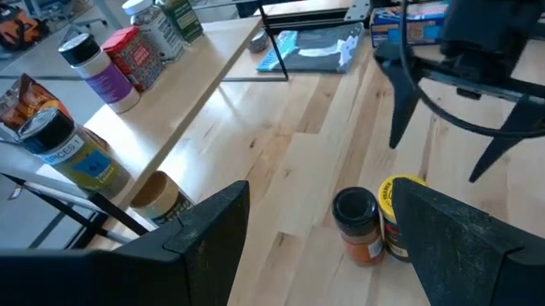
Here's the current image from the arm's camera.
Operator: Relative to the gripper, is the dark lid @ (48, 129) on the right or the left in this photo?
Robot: left
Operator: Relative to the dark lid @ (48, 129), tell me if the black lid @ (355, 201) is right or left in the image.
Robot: right
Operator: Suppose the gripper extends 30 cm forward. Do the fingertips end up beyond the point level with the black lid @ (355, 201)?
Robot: Yep.
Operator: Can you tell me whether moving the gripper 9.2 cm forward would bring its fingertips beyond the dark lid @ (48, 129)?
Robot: Nope.
